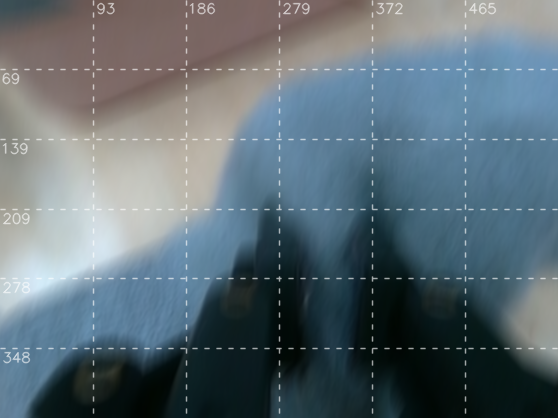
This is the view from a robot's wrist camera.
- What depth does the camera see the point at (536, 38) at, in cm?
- 27.1 cm
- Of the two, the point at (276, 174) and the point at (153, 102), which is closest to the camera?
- the point at (276, 174)
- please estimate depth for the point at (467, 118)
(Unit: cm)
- 9.5 cm
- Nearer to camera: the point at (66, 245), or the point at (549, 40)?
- the point at (66, 245)
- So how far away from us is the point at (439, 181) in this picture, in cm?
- 9.4 cm
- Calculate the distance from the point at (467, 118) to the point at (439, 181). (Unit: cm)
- 1.7 cm
